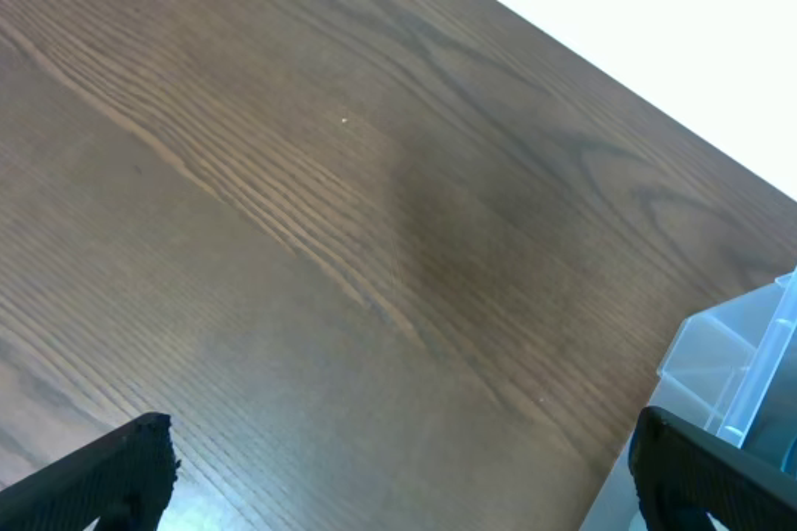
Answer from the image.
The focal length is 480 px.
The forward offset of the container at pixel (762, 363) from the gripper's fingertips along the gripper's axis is 161 millimeters.
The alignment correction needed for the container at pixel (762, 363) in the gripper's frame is 223 millimeters right and 106 millimeters down.
